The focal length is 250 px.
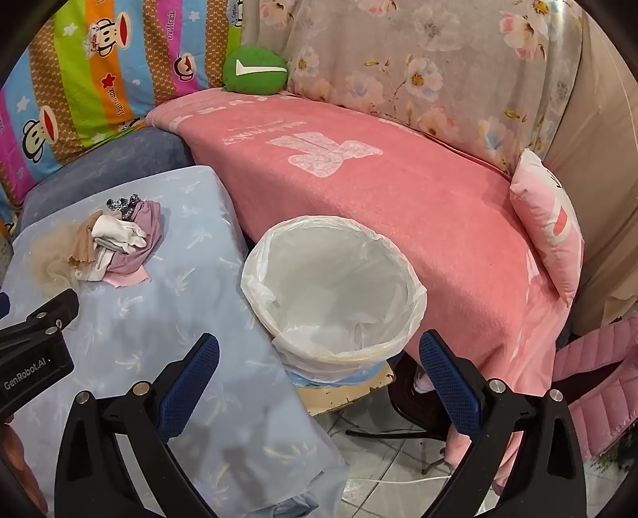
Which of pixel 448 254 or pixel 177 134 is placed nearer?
pixel 448 254

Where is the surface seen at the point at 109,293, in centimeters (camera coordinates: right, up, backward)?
(-31.8, -3.9, -26.9)

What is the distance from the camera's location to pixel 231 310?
0.292 meters

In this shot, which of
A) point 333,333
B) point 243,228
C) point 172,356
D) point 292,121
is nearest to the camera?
point 172,356

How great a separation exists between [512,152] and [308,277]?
33.44 inches

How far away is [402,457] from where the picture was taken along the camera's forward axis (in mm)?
736

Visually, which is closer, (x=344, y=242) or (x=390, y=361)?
(x=344, y=242)

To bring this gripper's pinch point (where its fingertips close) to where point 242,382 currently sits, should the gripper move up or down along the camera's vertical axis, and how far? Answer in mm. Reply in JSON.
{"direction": "down", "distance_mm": 87}

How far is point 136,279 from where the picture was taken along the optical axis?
0.294m

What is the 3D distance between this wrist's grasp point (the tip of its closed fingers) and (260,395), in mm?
156

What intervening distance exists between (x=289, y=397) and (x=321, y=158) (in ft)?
1.568

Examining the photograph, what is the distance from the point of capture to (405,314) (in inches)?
13.10

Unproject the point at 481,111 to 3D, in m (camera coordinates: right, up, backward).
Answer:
(0.566, 0.552, -0.602)

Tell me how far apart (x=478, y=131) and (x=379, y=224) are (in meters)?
0.684

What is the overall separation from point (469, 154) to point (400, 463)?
1.234 m

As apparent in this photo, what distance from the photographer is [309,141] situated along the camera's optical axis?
583 mm

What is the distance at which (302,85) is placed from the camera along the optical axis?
991mm

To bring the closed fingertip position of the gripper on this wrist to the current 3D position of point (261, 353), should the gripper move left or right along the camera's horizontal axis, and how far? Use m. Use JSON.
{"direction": "left", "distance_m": 0.068}

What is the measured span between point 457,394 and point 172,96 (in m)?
1.356

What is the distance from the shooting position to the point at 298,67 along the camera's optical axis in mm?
912

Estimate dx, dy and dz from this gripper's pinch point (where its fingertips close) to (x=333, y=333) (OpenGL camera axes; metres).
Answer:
(0.029, -0.111, -0.414)

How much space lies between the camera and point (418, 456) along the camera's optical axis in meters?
0.738

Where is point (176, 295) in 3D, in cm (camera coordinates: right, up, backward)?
(-19.4, -3.7, -29.2)

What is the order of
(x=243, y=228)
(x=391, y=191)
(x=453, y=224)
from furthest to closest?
(x=243, y=228), (x=391, y=191), (x=453, y=224)

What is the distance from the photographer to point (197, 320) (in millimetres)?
276

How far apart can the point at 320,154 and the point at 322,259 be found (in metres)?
0.258

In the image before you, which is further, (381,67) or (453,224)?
(381,67)
